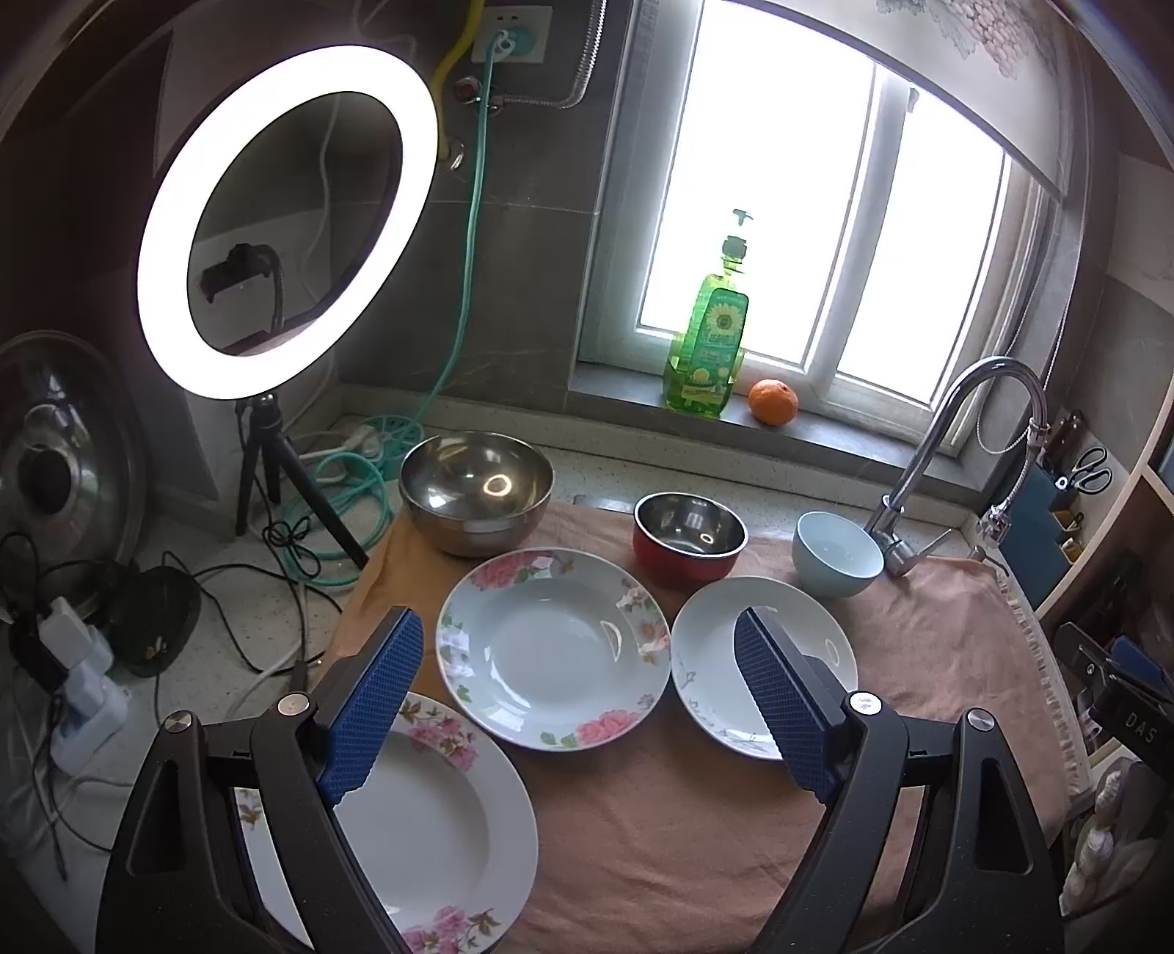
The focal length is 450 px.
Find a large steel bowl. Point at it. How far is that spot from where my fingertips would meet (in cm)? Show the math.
Where the fingertips would meet: pixel (578, 605), depth: about 13.1 cm
Large steel bowl: pixel (475, 492), depth: about 43.1 cm
Forward = object depth - fingertip depth = 43.1 - 13.1 = 30.0 cm
Right of the fingertips: about -10.0 cm
Down from the fingertips: about -3.0 cm
Total distance = sqrt(forward^2 + right^2 + down^2) = sqrt(30.0^2 + (-10.0)^2 + (-3.0)^2) = 31.8 cm
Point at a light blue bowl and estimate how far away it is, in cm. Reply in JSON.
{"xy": [837, 552], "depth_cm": 44.6}
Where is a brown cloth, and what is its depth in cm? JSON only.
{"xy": [661, 823], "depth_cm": 24.4}
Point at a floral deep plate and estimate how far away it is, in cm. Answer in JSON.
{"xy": [552, 650], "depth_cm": 34.6}
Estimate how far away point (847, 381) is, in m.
0.702
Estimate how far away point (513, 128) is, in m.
0.394
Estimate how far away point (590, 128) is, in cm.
39.1
